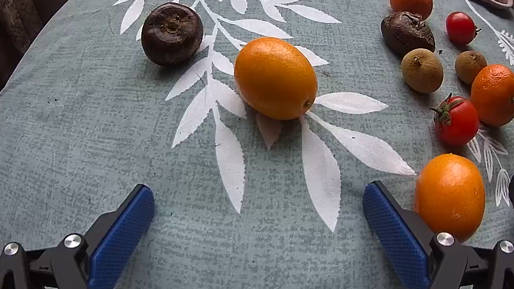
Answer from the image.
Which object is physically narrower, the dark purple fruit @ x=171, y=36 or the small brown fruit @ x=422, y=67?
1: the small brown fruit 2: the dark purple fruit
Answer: 1
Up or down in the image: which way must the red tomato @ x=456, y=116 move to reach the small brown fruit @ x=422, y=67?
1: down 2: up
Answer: 2
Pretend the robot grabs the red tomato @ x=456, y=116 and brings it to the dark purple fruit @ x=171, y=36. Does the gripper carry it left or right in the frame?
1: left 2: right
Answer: 1
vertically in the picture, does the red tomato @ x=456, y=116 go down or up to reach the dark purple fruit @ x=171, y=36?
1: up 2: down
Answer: 1
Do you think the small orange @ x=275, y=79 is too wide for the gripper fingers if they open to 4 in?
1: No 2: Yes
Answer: 1
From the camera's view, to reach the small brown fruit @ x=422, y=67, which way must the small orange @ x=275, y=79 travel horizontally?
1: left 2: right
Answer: 2
